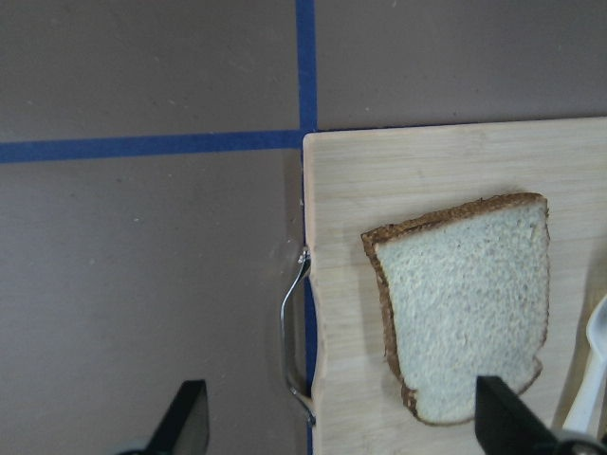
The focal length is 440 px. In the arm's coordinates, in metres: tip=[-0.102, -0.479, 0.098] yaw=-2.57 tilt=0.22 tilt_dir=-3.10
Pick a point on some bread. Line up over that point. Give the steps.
Bread: at (462, 270)
Spot straight below the gripper: (293, 293)
Error right in the picture ≈ 0.095 m
Error up in the picture ≈ 0.014 m
Picture right, in the arm's axes = (cos(yaw), sin(yaw)) = (cos(-2.57), sin(-2.57)) = (-0.841, -0.541)
Picture up, in the arm's axes = (-sin(yaw), cos(yaw)) = (0.541, -0.841)
Move = error right × picture right + error up × picture up = 0.095 × (-0.841, -0.541) + 0.014 × (0.541, -0.841) = (-0.072, -0.063) m
Goal = tip + move = (-0.102, -0.479) + (-0.072, -0.063) = (-0.174, -0.542) m
Distance to move = √((-0.072)² + (-0.063)²) = 0.096 m
Lined up already (within 0.02 m)? 0.096 ≥ 0.02, so no
